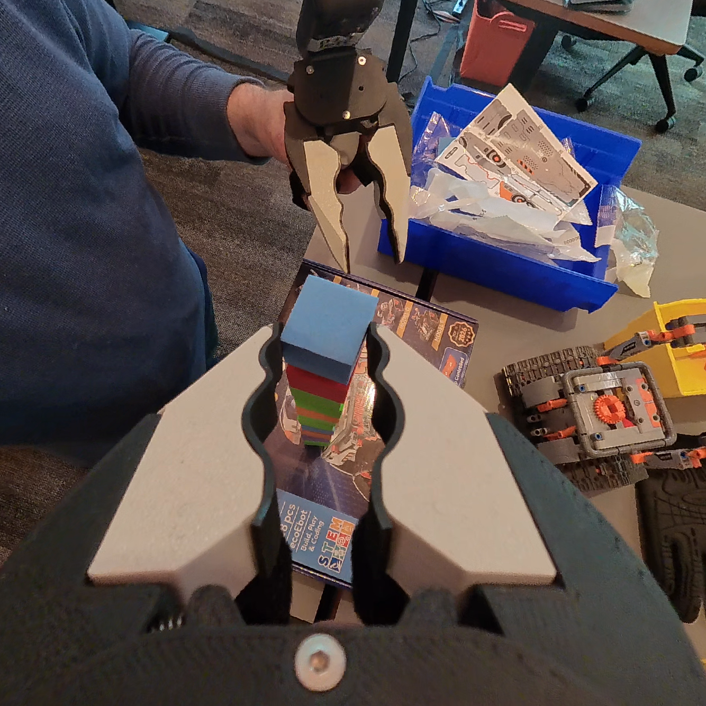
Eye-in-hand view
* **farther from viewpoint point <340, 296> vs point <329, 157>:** Point <329, 157>
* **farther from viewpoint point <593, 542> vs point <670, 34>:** Point <670, 34>
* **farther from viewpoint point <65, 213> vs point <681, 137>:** Point <681, 137>
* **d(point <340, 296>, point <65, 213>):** 29.6 cm
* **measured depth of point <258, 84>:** 40.7 cm
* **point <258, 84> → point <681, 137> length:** 251.1 cm
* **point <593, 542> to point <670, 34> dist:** 189.6 cm
